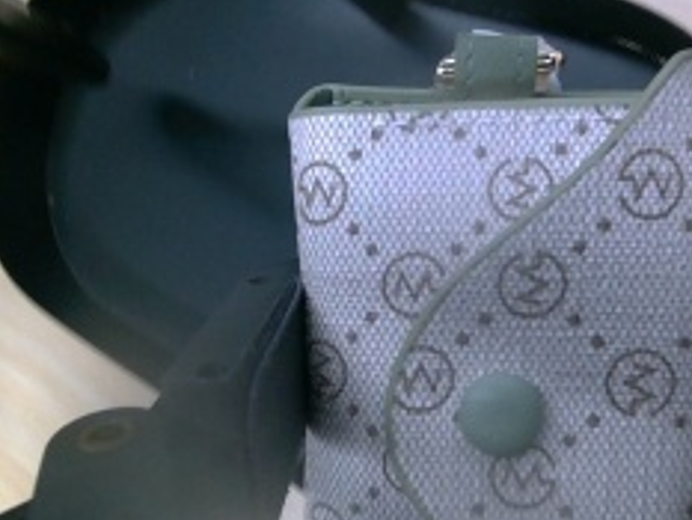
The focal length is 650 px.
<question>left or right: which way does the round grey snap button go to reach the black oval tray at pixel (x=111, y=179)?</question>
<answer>left</answer>
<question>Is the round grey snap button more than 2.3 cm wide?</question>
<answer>no</answer>
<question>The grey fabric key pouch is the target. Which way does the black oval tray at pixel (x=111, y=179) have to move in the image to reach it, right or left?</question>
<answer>right</answer>
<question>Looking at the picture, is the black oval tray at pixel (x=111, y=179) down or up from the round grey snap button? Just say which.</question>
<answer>up</answer>
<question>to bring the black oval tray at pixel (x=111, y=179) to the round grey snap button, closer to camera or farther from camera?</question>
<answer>closer</answer>
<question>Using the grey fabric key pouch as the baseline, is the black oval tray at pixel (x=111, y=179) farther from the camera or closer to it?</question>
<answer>farther</answer>
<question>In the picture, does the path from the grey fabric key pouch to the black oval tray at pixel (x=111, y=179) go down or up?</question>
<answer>up</answer>
